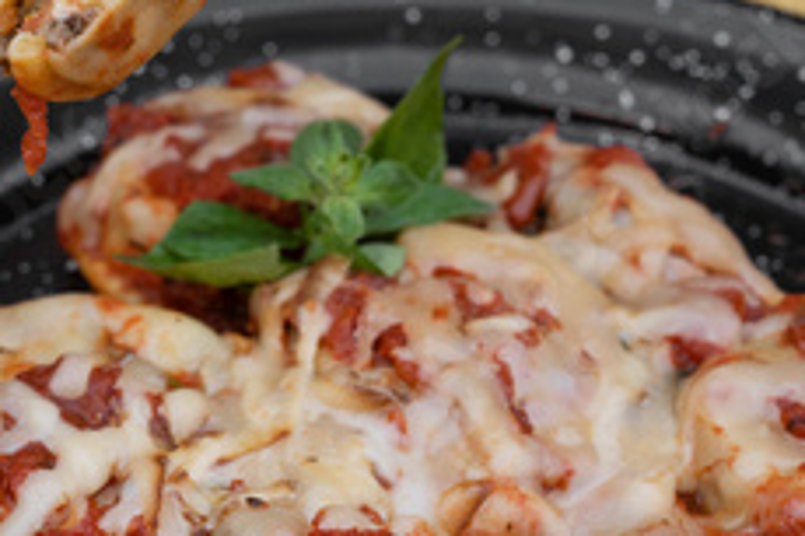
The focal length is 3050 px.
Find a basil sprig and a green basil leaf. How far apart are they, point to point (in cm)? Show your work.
Basil sprig: at (327, 201), depth: about 47.6 cm
Green basil leaf: at (418, 124), depth: about 49.3 cm
Difference in the image plane: about 1.9 cm
Depth difference = 49.3 - 47.6 = 1.7 cm
Straight-line distance = sqrt(difference in the image plane^2 + depth difference^2) = sqrt(1.9^2 + 1.7^2) = 2.5 cm
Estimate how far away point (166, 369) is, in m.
0.468
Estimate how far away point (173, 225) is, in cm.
48.9
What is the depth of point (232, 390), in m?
0.465
